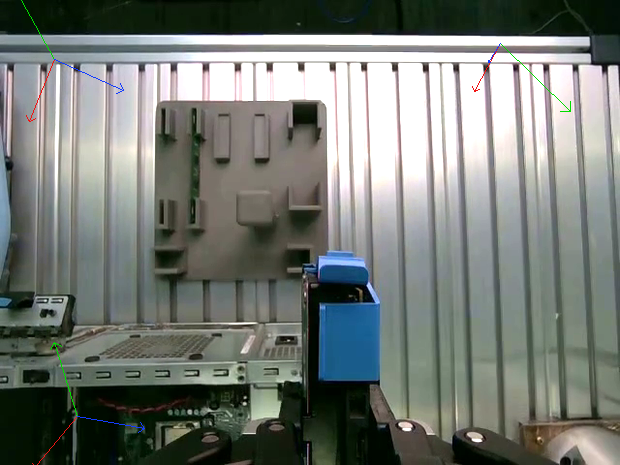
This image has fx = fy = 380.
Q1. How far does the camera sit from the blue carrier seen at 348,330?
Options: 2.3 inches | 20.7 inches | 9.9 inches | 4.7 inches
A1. 4.7 inches

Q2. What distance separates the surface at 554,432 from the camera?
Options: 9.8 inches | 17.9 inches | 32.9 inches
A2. 17.9 inches

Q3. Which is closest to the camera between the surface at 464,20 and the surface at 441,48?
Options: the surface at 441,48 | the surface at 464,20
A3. the surface at 441,48

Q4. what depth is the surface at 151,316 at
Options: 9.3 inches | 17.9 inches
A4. 17.9 inches

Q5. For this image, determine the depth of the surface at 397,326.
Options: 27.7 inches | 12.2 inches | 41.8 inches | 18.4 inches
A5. 18.4 inches

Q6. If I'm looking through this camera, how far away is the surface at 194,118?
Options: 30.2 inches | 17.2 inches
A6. 17.2 inches

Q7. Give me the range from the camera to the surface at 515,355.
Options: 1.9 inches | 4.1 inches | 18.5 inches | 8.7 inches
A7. 18.5 inches

